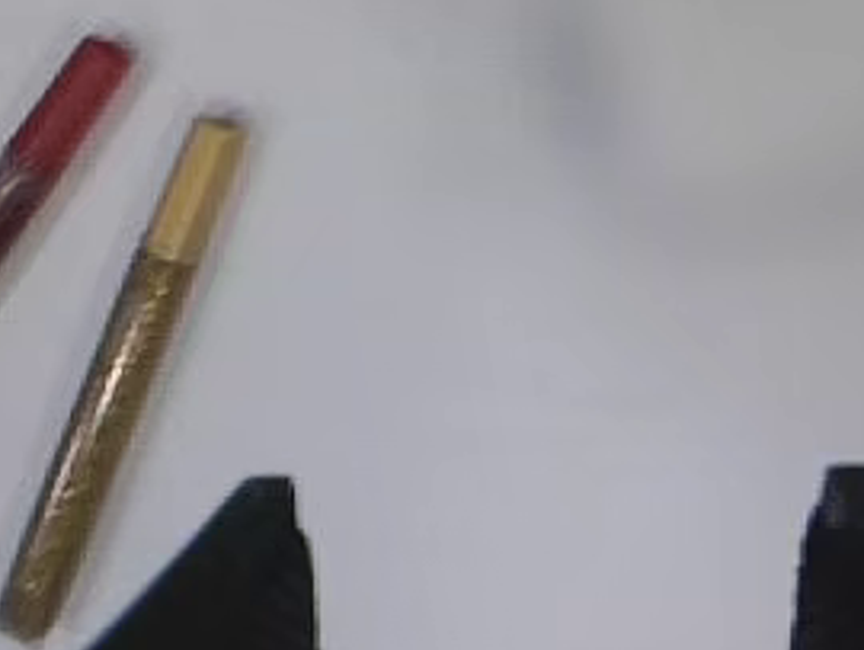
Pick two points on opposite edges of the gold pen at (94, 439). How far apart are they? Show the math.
Real size ≈ 13.2 cm
Endpoints: (16, 635), (226, 115)
Size in the image = √((226 − 16)² + (635 − 115)²) = 561 px
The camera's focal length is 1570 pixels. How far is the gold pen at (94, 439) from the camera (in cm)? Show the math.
Distance = focal length × real size / size in the image = 1570 × 13.2 / 561 = 36.9 cm
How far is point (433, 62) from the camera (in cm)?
35.2
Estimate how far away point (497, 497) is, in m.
0.354
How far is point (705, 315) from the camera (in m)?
0.342
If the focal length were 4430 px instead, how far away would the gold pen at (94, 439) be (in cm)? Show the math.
Distance = focal length × real size / size in the image = 4430 × 13.2 / 561 = 104.2 cm
